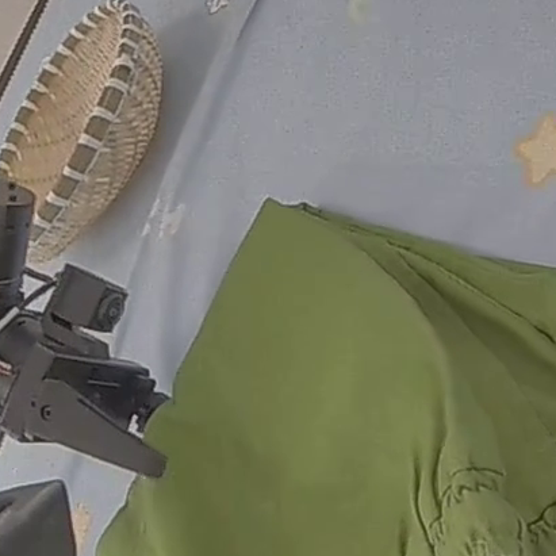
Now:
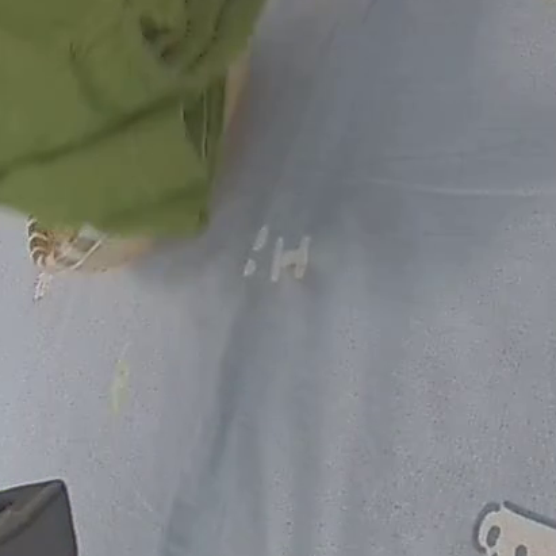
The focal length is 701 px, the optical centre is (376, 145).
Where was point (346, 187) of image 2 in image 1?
[212, 167]
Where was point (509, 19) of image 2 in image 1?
[326, 38]
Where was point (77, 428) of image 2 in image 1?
hidden
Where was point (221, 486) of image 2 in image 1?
hidden
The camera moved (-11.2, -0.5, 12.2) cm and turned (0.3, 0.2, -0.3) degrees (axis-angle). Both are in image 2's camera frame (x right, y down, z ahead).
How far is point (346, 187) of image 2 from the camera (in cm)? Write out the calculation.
Match in image 1: (212, 167)
Lens distortion: small
With the camera's turn undone = (212, 167) rotated by (-0.3, -0.2, 0.3) degrees = (209, 170)
Disparity in x = 209 - 346 = -137 px
Pixels from centre = 209 - 376 = -167 px
Depth = (focal length × move right - pixels from centre × move ahead) / disparity = (701 × (-11.2) - (-167) × 12.2) / (-137) = (-7851.2 - (-2037.4)) / (-137) = -5813.8 / (-137) = 42.4 cm
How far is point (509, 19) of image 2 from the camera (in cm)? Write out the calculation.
Match in image 1: (326, 38)
Lens distortion: small
With the camera's turn undone = (326, 38) rotated by (-0.3, -0.2, 0.3) degrees = (324, 41)
Disparity in x = 324 - 509 = -185 px
Pixels from centre = 324 - 376 = -52 px
Depth = (focal length × move right - pixels from centre × move ahead) / disparity = (701 × (-11.2) - (-52) × 12.2) / (-185) = (-7851.2 - (-634.4)) / (-185) = -7216.8 / (-185) = 39.0 cm
